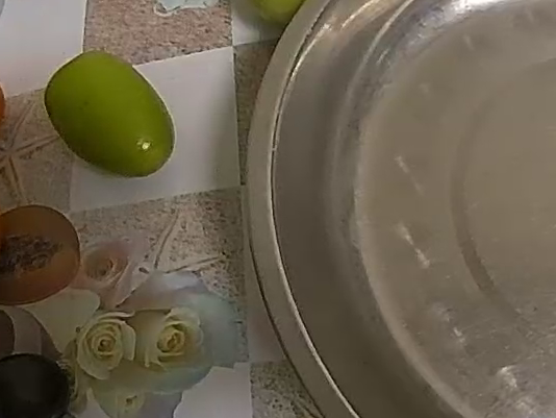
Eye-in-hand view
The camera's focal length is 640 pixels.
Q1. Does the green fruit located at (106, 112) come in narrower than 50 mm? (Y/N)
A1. Y.

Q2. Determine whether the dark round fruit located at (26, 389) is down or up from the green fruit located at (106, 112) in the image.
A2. Down.

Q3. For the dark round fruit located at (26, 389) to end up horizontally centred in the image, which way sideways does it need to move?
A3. Right.

